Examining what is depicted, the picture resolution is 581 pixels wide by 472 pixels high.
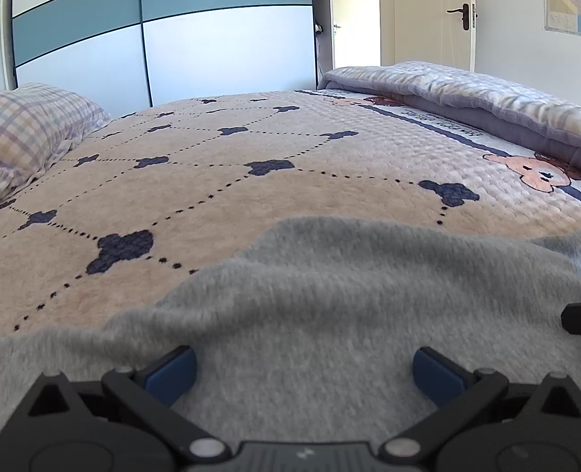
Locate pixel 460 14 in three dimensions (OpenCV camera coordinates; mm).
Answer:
(1020, -1424, 1548)

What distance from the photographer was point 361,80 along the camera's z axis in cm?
96.9

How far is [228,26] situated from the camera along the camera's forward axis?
141.2 cm

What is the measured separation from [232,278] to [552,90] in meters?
2.00

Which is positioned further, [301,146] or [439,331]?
[301,146]

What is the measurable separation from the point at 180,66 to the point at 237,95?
1.728ft

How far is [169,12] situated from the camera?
128.7 centimetres

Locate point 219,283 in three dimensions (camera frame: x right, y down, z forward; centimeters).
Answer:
(-3.4, 2.2, 15.6)

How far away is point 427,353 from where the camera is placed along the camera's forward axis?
0.387 feet

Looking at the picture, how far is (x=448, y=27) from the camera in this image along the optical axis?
168.2cm

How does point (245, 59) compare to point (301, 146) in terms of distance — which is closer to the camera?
point (301, 146)

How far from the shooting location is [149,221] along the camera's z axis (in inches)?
11.35

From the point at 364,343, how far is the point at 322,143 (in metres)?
0.40

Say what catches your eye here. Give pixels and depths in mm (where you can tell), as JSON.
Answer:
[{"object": "folded purple duvet", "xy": [510, 104], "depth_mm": 469}, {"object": "beige quilted cover", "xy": [264, 189], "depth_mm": 329}, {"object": "grey fleece garment", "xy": [331, 297], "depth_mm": 157}, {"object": "checked pillow", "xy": [18, 131]}]

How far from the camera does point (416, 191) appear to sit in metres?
0.31

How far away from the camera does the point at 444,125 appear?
24.06 inches

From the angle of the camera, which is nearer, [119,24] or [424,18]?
[119,24]

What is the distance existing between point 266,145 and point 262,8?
1375 mm
